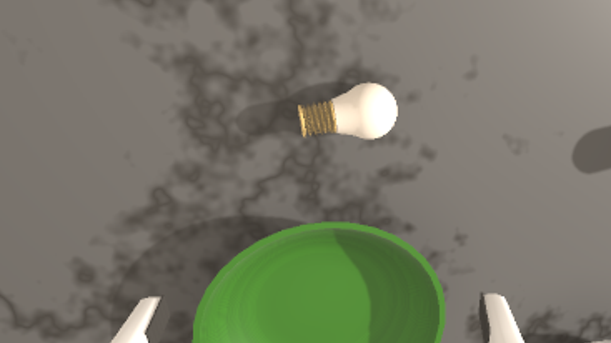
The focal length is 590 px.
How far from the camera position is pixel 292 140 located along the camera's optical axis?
26.3 centimetres

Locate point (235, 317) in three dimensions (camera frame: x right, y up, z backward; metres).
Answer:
(-0.033, -0.070, -0.287)

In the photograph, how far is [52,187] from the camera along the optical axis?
0.262 meters

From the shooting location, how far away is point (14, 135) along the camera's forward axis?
0.827ft

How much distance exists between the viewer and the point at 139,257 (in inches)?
10.96

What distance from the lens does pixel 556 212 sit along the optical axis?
0.291m

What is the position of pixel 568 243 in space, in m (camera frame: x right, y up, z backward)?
(0.142, -0.039, -0.299)

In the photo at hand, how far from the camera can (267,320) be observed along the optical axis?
0.294 metres

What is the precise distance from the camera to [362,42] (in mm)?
249

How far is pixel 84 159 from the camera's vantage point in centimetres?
25.8
